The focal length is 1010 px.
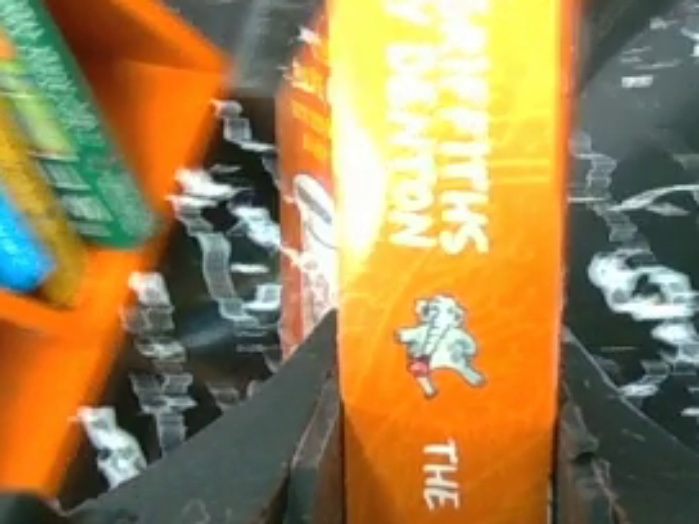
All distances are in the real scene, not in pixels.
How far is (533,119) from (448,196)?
0.035 ft

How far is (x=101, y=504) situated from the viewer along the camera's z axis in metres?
0.083

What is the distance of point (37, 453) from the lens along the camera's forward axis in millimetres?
532

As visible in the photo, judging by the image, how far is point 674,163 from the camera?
1.375 feet

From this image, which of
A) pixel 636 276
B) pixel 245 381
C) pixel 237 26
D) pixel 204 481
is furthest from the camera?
pixel 237 26

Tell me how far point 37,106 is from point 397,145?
40.8 cm

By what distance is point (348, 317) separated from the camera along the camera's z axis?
0.099 metres

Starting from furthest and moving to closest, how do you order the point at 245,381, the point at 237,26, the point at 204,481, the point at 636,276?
the point at 237,26
the point at 245,381
the point at 636,276
the point at 204,481

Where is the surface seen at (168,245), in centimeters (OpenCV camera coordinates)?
(-9.4, -0.9, 54.6)

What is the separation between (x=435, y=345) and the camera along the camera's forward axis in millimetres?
98

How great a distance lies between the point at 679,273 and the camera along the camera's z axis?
0.403 m

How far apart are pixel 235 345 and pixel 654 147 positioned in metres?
0.223

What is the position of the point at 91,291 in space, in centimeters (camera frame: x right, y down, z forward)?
(-13.2, 1.5, 54.1)

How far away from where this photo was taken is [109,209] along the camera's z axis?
514 millimetres

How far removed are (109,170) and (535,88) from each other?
437 millimetres

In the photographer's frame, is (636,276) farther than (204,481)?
Yes

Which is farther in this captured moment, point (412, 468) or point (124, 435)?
point (124, 435)

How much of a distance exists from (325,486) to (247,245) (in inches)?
16.69

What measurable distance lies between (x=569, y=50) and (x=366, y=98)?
0.062 feet

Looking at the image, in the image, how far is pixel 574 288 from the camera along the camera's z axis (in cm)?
42.4

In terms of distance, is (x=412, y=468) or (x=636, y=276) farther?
(x=636, y=276)

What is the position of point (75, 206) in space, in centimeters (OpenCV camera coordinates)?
(-13.4, -2.8, 51.3)

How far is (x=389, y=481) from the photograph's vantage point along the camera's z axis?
0.339 ft
